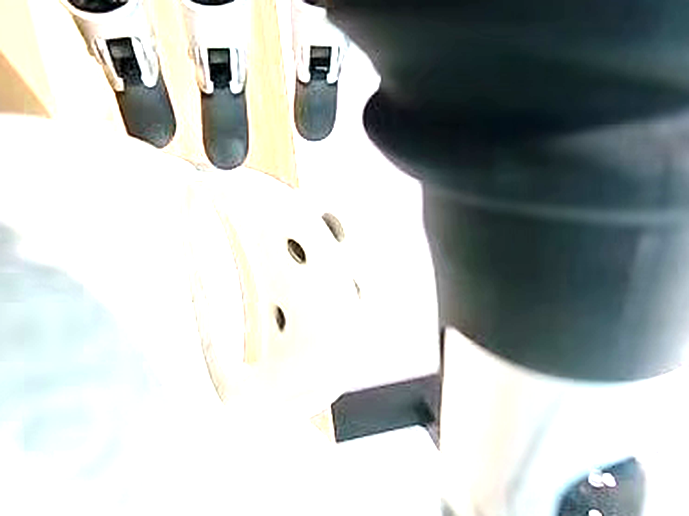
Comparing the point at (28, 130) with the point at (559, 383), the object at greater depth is the point at (28, 130).
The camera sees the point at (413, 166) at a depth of 6 cm.
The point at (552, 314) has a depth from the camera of 6 cm.
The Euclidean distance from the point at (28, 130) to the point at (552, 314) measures 10 cm.
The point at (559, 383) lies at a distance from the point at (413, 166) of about 3 cm.
